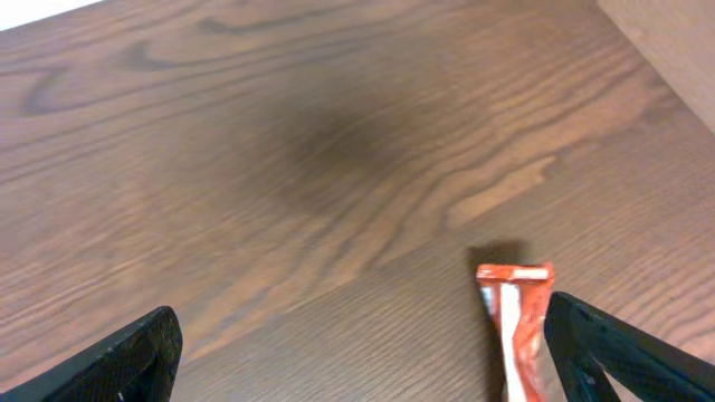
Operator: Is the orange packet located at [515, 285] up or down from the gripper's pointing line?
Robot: Down
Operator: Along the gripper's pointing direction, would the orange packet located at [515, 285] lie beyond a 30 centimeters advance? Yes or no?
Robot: No
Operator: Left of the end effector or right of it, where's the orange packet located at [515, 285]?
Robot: Right
